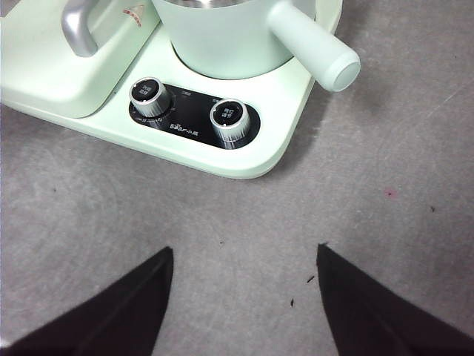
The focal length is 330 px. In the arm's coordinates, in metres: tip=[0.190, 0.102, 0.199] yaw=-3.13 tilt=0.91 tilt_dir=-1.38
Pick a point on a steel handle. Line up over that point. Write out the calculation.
Steel handle: pixel (76, 11)
Spot straight below the gripper: (289, 320)
Error right in the image ~ -0.162 m
Error up in the image ~ 0.243 m
Image right, in the arm's axes = (cos(yaw), sin(yaw)) = (cos(-3.13), sin(-3.13)) = (-1.000, -0.012)
Image up, in the arm's axes = (-sin(yaw), cos(yaw)) = (0.012, -1.000)
Move = error right * image right + error up * image up = -0.162 * (-1.000, -0.012) + 0.243 * (0.012, -1.000) = (0.165, -0.241) m
New position = tip + move = (0.190, 0.102) + (0.165, -0.241) = (0.355, -0.139) m
Distance to move = sqrt(0.165**2 + (-0.241)**2) = 0.292 m
Lined up already (within 0.02 m)? 0.292 >= 0.02, so no
